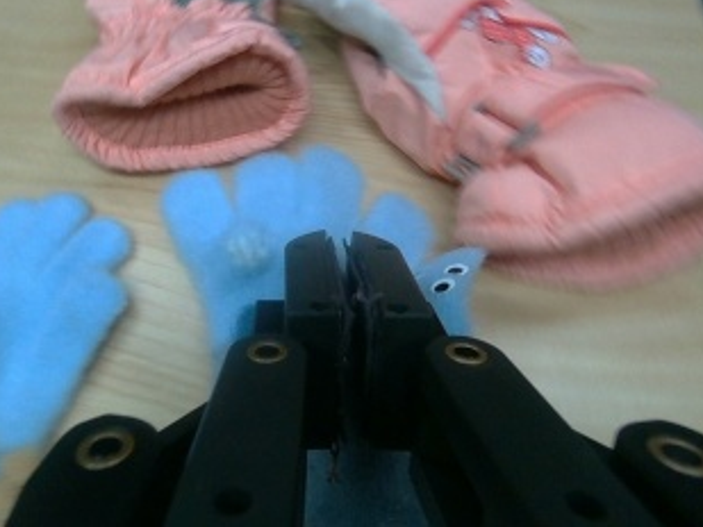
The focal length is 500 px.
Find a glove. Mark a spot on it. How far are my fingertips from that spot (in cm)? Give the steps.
Where the fingertips would meet: at (327, 282), depth ≈ 11.2 cm
Glove: at (183, 96), depth ≈ 19.0 cm
Ahead = object depth − fingertip depth = 19.0 − 11.2 = 7.8 cm
Right of the fingertips ≈ -4.9 cm
Down from the fingertips ≈ -6.7 cm
Straight-line distance = √(ahead² + right² + down²) = √(7.8² + (-4.9)² + (-6.7)²) = 11.4 cm
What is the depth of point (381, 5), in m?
0.19
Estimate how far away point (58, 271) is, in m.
0.17
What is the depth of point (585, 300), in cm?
17.2
